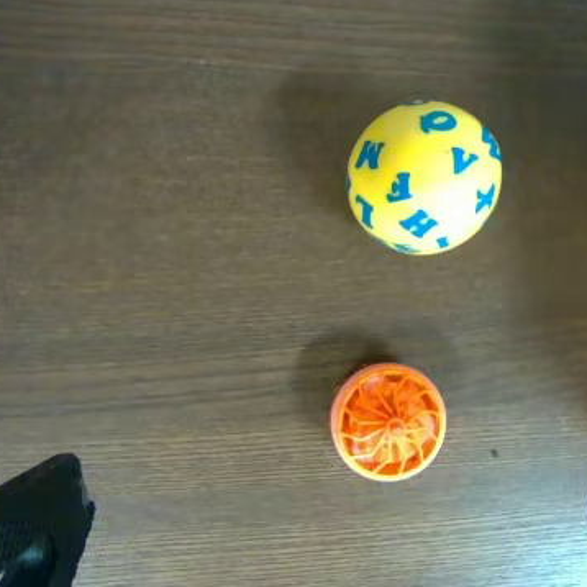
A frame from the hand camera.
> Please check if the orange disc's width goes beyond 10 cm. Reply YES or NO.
NO
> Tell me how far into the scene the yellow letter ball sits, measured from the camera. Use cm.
20.4 cm
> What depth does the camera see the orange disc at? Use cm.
23.3 cm
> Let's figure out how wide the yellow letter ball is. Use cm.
6.2 cm
